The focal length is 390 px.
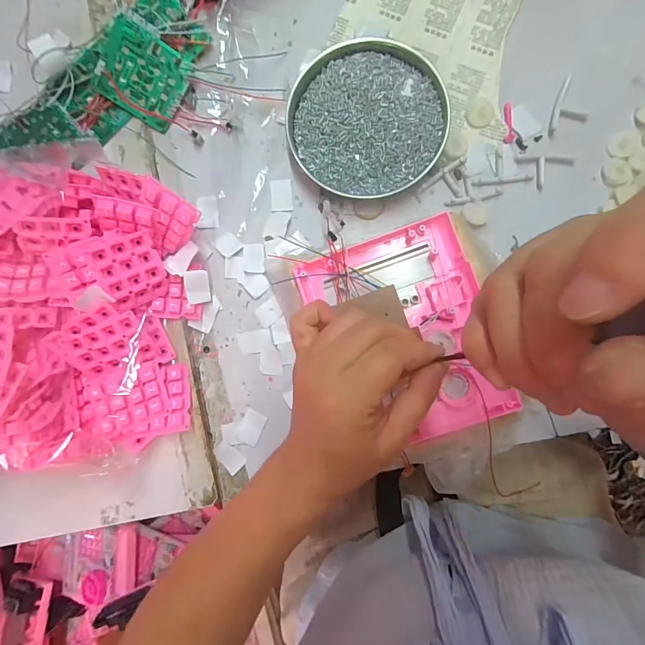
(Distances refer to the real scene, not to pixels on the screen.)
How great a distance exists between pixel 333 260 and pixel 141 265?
16.2 cm

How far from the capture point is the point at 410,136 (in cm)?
33.2

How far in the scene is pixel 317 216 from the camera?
1.170ft

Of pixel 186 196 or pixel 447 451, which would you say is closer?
pixel 447 451

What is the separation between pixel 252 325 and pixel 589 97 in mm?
364

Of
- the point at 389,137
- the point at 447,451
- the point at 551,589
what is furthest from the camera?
the point at 389,137

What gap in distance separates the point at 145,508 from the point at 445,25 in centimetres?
51.7

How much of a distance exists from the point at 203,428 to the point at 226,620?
0.477 ft

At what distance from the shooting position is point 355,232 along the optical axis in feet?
1.141

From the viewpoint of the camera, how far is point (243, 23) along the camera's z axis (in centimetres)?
35.9

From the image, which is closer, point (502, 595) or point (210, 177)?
point (502, 595)

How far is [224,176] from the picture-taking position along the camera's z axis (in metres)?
0.366

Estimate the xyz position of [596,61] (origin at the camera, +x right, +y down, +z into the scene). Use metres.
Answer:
(0.247, -0.236, 0.349)

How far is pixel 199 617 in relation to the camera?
0.819 feet

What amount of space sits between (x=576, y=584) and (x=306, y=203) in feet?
1.122

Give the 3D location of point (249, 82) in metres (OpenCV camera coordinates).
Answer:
(-0.069, -0.226, 0.363)

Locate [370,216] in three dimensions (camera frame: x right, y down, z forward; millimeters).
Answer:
(44, -96, 351)

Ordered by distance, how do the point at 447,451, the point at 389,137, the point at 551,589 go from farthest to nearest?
the point at 389,137 > the point at 447,451 > the point at 551,589

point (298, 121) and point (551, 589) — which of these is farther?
point (298, 121)

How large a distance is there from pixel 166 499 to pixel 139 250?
0.222 metres

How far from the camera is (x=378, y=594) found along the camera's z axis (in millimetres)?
263

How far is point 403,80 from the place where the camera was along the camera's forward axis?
0.335 metres

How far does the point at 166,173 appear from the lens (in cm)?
36.8
